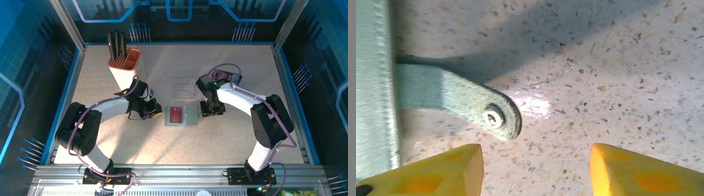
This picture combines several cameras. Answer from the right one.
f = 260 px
L/R of the metal snap near (492,116) w.r.t. gripper:
left
axial distance tip to the metal snap near (492,116):
29 millimetres
